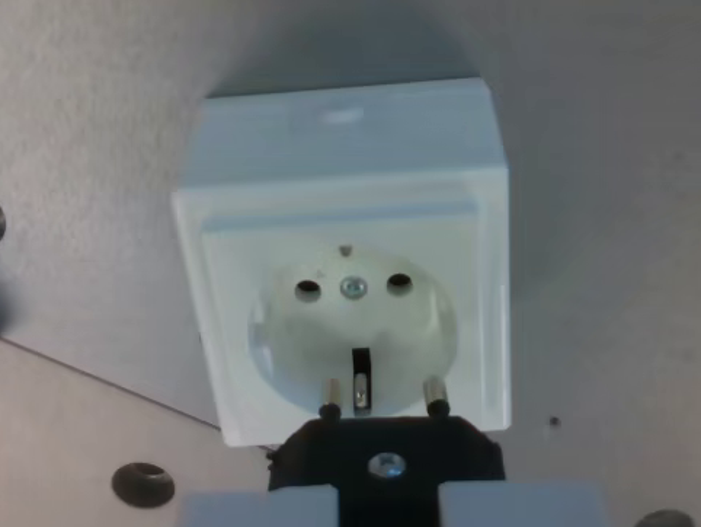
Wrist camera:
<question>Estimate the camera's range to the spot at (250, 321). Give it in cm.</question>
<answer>I'd estimate 17 centimeters.</answer>
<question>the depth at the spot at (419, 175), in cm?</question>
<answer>16 centimeters, roughly.</answer>
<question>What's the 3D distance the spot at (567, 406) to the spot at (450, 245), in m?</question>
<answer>Around 0.10 meters.</answer>
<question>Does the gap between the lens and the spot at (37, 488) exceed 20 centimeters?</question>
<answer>Yep.</answer>
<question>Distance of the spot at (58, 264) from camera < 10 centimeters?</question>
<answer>Nope.</answer>
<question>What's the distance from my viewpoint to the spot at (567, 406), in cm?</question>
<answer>Around 24 centimeters.</answer>
